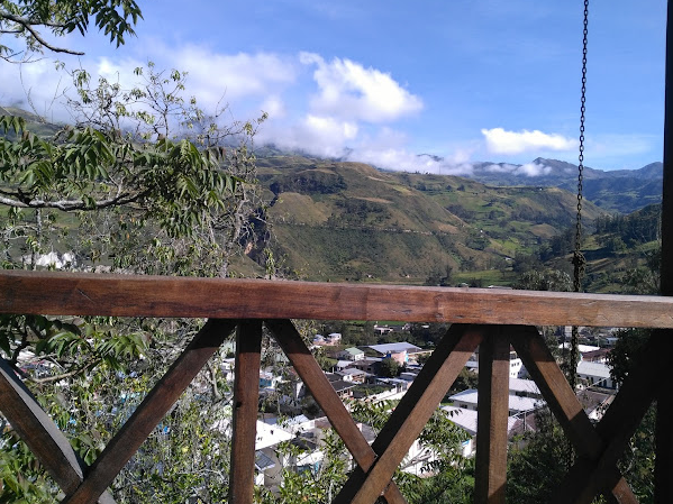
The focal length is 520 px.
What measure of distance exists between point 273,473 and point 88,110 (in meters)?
4.58

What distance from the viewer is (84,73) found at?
5.71 meters

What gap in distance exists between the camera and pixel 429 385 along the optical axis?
112 centimetres

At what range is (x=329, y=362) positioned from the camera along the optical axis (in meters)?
7.76

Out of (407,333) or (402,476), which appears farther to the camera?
(407,333)

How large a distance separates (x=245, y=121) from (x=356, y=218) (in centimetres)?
6217

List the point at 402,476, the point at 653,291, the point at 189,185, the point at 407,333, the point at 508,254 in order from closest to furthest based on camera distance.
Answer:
the point at 189,185 → the point at 402,476 → the point at 653,291 → the point at 407,333 → the point at 508,254

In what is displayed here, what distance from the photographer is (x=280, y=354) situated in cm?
637

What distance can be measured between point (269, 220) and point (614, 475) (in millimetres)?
6479

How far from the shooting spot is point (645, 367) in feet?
4.28

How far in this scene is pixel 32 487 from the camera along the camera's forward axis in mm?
1527

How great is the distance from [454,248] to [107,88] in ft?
209

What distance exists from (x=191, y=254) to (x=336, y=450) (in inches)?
115

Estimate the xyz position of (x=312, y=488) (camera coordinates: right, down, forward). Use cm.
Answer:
(-19, 191, 421)

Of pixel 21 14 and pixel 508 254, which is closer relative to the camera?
pixel 21 14

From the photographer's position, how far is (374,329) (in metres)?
30.2

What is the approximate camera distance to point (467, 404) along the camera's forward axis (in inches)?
676

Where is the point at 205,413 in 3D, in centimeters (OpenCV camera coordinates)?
(-136, 168, 541)

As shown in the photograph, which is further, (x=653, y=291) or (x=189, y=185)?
(x=653, y=291)

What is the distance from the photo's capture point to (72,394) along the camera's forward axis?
4751 millimetres

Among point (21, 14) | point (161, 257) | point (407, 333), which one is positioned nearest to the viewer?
point (21, 14)

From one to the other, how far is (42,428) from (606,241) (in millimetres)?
41622

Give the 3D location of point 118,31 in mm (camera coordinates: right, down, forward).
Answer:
(-1303, -1317, 3109)
